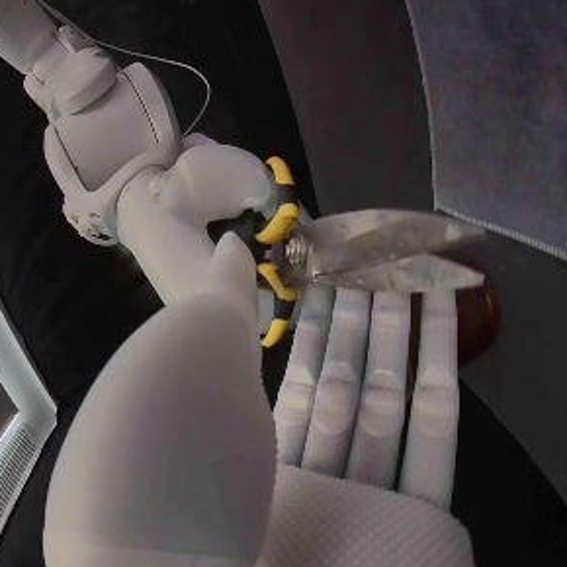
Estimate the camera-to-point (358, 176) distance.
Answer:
Approximately 0.432 metres
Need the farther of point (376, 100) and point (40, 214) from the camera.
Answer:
Point (40, 214)
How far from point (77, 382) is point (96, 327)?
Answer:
Approximately 0.366 metres
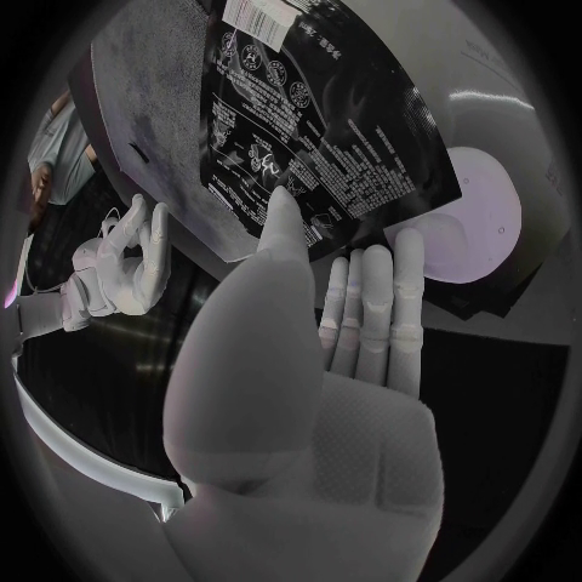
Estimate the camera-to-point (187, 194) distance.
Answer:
Approximately 0.178 metres
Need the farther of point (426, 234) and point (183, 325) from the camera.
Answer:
Point (183, 325)
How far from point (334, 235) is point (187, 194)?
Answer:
Approximately 0.194 metres
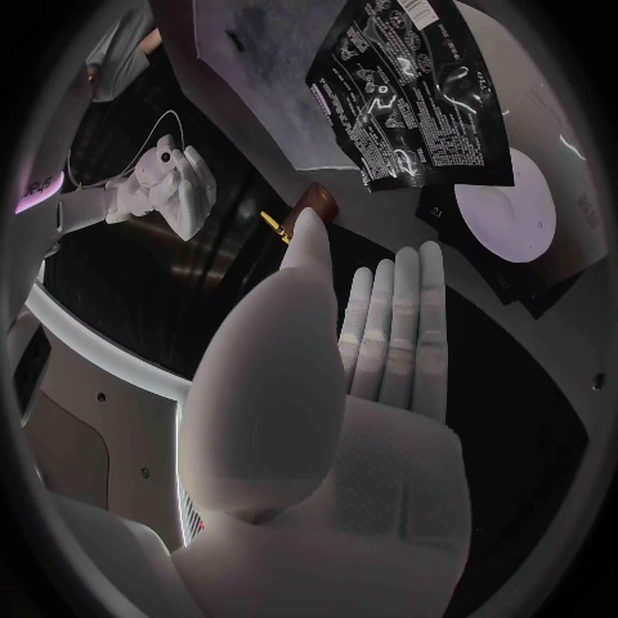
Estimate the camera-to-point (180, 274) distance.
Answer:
Approximately 1.200 metres
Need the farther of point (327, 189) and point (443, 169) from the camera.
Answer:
Point (327, 189)
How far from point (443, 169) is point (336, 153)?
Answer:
Approximately 0.155 metres
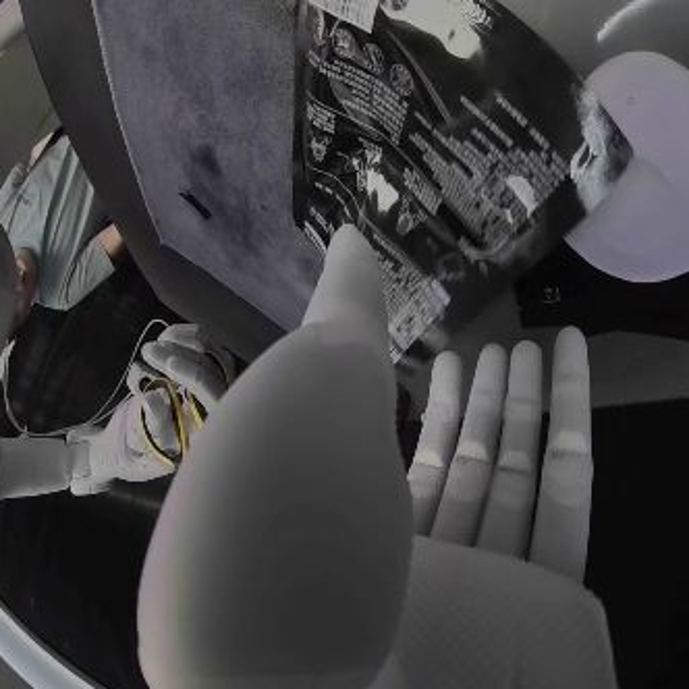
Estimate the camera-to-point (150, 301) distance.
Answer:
Approximately 1.226 metres
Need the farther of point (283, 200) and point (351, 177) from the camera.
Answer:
Point (283, 200)
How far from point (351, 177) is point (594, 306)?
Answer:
Approximately 0.146 metres
